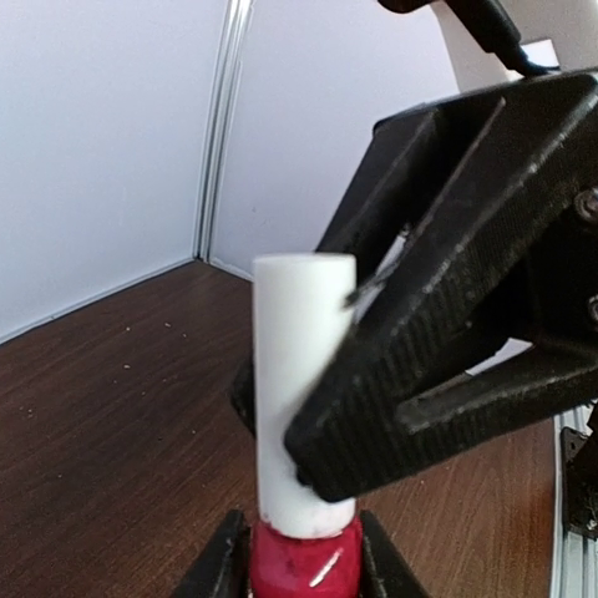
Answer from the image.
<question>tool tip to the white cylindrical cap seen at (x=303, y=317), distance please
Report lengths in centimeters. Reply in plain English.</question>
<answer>Right now, the white cylindrical cap seen at (x=303, y=317) is 6.4cm from the gripper tips.</answer>
